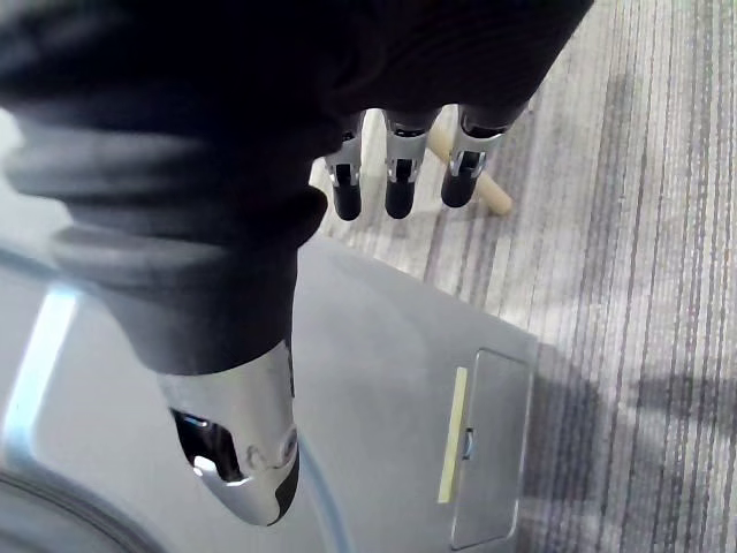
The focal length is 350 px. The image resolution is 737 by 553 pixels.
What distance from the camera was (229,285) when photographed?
0.167 ft

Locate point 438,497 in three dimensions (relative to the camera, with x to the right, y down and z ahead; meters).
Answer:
(0.055, 0.143, 0.241)

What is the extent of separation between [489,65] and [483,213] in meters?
0.399

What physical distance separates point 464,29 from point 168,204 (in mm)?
52

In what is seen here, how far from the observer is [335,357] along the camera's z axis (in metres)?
0.190

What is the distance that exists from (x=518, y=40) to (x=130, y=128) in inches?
2.47

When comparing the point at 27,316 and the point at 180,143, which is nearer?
the point at 180,143

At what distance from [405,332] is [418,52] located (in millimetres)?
184

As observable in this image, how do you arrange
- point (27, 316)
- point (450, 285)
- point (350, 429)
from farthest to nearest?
1. point (450, 285)
2. point (350, 429)
3. point (27, 316)

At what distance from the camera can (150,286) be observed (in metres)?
0.048

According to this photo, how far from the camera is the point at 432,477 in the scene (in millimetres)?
238

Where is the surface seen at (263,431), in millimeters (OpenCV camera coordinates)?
(-17, 26, 63)

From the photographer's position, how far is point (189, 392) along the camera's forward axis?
55 millimetres

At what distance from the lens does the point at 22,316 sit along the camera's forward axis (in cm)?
11.3

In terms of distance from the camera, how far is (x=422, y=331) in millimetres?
238

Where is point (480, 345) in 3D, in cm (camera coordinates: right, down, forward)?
(10.0, 4.5, 28.5)

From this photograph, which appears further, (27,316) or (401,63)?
(27,316)

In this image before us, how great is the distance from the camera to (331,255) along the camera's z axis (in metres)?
0.192

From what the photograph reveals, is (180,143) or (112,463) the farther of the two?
(112,463)

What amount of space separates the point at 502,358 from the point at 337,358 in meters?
0.182

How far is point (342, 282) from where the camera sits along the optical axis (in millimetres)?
196

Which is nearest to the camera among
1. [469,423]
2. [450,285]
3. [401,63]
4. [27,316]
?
[401,63]

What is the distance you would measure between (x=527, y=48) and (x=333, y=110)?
0.039 metres
